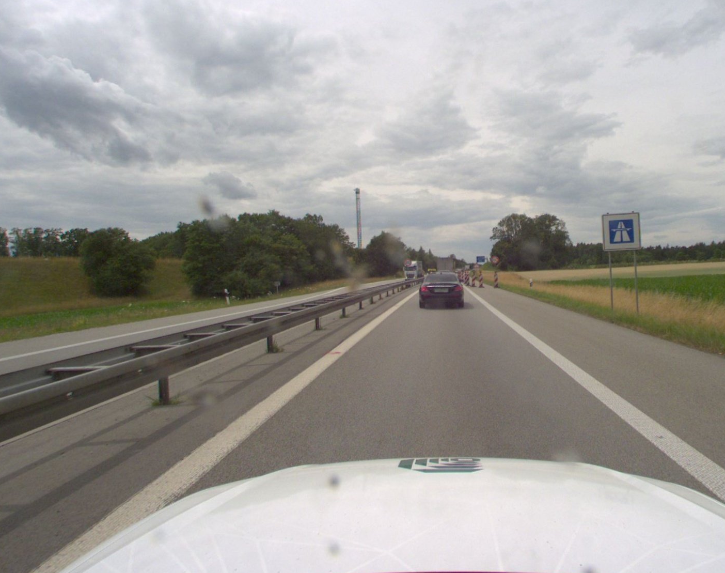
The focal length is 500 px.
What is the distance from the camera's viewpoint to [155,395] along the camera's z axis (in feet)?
23.7

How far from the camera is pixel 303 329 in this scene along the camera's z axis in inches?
588

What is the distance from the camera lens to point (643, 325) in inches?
446

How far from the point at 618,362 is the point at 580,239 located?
1026 centimetres

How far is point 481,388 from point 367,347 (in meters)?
3.87

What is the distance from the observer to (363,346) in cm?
1005

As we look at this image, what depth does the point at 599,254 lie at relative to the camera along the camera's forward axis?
53.8 feet

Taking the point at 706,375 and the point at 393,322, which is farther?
the point at 393,322

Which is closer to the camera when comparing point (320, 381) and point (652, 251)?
point (320, 381)

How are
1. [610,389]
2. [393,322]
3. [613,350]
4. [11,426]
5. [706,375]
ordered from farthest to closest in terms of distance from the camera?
[393,322] > [613,350] > [706,375] > [610,389] > [11,426]

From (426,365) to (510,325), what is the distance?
18.9ft

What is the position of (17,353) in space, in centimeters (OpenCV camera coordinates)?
(-758, 146, 1254)

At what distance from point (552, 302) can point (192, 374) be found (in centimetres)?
1658

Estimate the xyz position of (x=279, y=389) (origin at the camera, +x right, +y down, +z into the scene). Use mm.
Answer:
(-1007, 1300, 6708)

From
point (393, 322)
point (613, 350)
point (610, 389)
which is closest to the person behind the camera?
point (610, 389)

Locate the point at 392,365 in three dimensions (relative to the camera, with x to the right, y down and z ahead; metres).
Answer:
(0.53, 1.23, 7.97)

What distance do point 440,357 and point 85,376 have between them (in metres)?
5.27

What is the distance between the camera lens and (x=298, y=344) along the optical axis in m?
11.2

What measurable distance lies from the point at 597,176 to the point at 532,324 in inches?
264

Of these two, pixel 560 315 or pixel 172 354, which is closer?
pixel 172 354

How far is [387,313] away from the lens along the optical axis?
1779 cm

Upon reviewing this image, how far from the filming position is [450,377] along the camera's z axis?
6.87 meters

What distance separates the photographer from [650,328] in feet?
35.3
